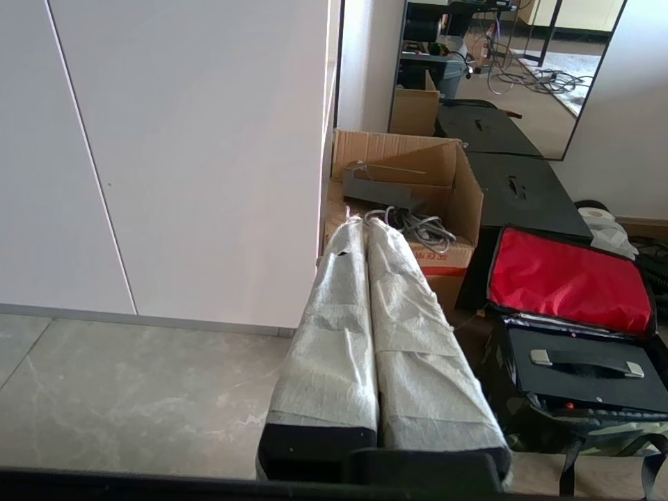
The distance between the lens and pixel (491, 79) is 116.8 centimetres.
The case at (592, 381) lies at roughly 78.3 centimetres from the camera.
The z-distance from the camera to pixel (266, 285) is 82.2 centimetres.
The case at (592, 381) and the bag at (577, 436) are 10.4 centimetres apart.
